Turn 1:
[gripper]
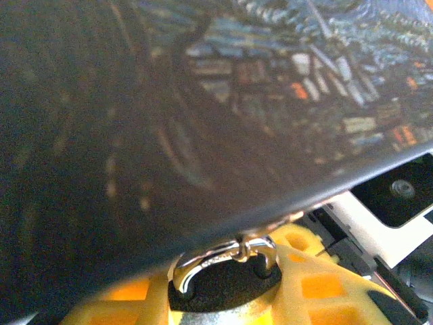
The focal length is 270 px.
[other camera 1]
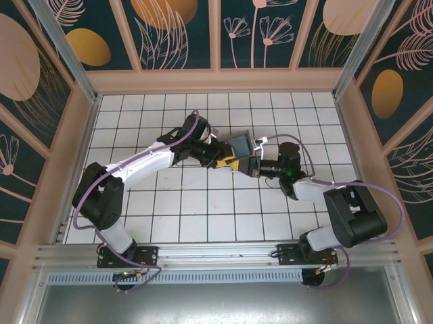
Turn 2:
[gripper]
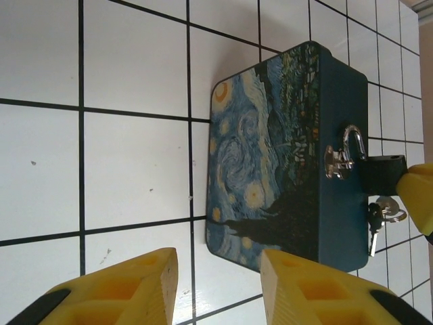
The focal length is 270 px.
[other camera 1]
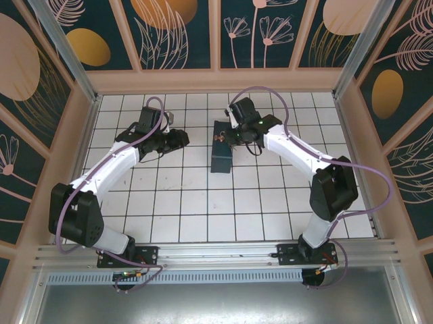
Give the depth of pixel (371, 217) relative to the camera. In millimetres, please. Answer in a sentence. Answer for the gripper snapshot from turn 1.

Relative to the camera, pixel (371, 217) sits at a depth of 133 mm.

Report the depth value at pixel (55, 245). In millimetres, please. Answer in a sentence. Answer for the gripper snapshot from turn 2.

Relative to the camera, pixel (55, 245) sits at a depth of 202 mm.

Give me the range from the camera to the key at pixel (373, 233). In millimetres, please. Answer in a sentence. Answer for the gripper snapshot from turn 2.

The distance from the camera to the key at pixel (373, 233) is 215 mm.

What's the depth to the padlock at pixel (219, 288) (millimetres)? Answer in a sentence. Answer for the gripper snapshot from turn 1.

The distance between the lens and the padlock at pixel (219, 288) is 62 mm.

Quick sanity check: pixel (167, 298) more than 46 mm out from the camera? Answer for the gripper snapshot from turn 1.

yes

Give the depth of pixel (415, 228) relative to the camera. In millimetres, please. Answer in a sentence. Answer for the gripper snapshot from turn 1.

Pixel (415, 228) has a depth from the camera of 122 mm.

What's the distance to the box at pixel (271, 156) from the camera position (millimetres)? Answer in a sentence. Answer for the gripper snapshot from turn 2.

The image puts the box at pixel (271, 156) at a depth of 205 mm.

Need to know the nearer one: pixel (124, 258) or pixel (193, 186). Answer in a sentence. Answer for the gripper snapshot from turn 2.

From the camera's viewpoint, the closer of pixel (124, 258) and pixel (193, 186) is pixel (124, 258).

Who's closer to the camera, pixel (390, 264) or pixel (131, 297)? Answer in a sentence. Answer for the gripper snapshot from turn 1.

Looking at pixel (390, 264) and pixel (131, 297), what sits nearer the lens is pixel (131, 297).

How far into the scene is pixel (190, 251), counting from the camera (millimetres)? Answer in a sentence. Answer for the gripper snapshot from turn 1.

The distance from the camera to pixel (190, 251) is 62 mm.

